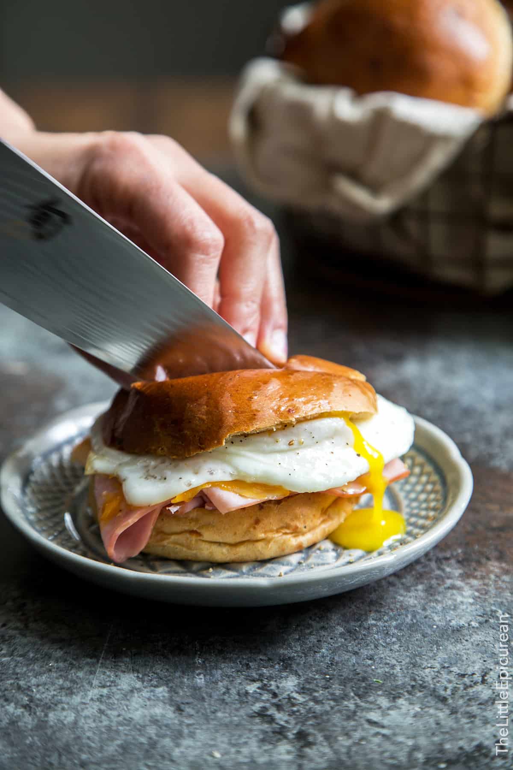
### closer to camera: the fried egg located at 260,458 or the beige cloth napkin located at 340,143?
The fried egg

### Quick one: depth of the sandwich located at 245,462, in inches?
~16.5 inches

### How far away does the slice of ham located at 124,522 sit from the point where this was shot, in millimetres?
~420 millimetres

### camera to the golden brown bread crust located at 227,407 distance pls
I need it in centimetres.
~42.0 centimetres

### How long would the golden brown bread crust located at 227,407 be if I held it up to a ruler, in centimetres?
~9.8 centimetres

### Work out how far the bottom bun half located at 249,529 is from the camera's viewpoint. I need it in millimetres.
~429 millimetres

